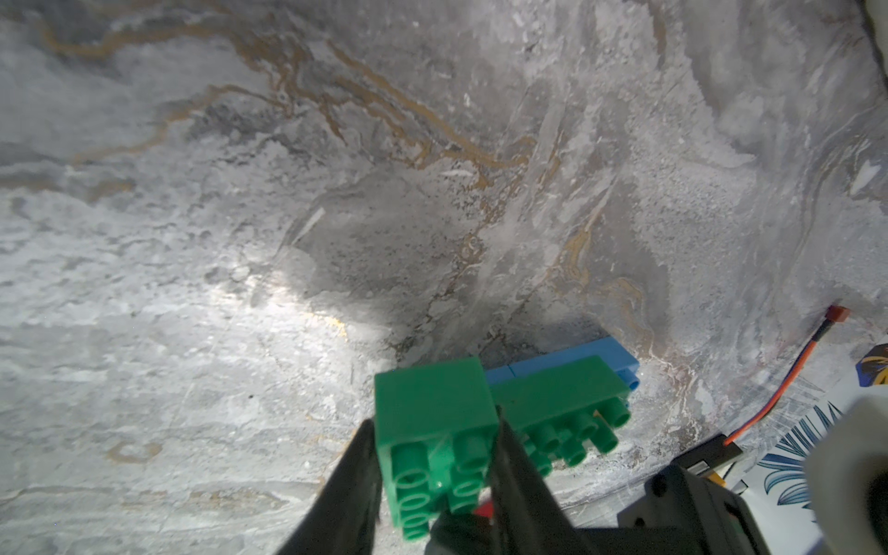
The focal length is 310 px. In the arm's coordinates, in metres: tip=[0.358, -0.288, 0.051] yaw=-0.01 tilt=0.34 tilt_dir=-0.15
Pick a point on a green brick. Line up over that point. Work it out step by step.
Green brick: pixel (435, 422)
Where the gripper would land: (437, 438)
Offset right in the image: about -0.001 m
Offset up in the image: about 0.012 m
Image right, in the arm's axes = (cos(yaw), sin(yaw)) = (cos(-0.01), sin(-0.01)) = (1.000, -0.010)
Image up, in the arm's axes = (-sin(yaw), cos(yaw)) = (0.010, 1.000)
Move = offset right * image right + offset up * image up = -0.001 * (1.000, -0.010) + 0.012 * (0.010, 1.000) = (-0.001, 0.012) m
New position = tip + move = (0.358, -0.288) + (-0.001, 0.012) = (0.357, -0.276) m
Length of the move = sqrt((-0.001)^2 + 0.012^2) = 0.012 m
Already lined up (within 0.02 m)? 0.012 < 0.02, so yes
